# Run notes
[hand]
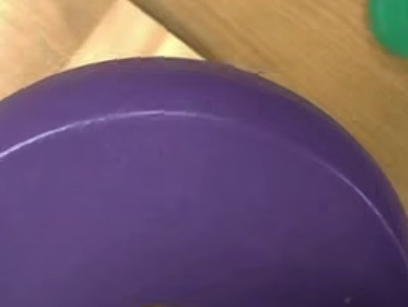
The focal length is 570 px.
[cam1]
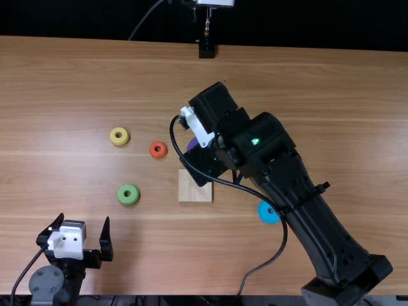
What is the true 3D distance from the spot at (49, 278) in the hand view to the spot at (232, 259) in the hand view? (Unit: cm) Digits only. 2.3
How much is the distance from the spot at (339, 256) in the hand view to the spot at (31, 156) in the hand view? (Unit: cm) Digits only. 4.0
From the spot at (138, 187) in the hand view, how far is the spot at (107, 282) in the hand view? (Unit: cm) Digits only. 1.4
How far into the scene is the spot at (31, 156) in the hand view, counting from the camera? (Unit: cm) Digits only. 6.5
